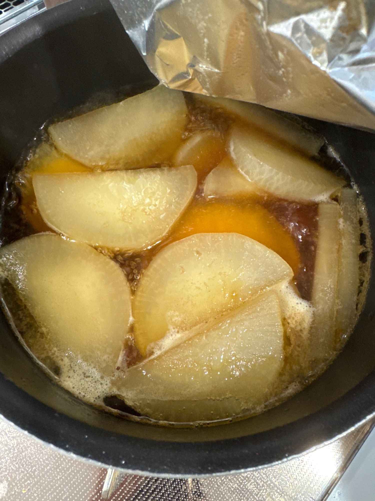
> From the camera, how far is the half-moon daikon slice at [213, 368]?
approx. 0.227 m
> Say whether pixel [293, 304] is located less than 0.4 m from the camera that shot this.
yes
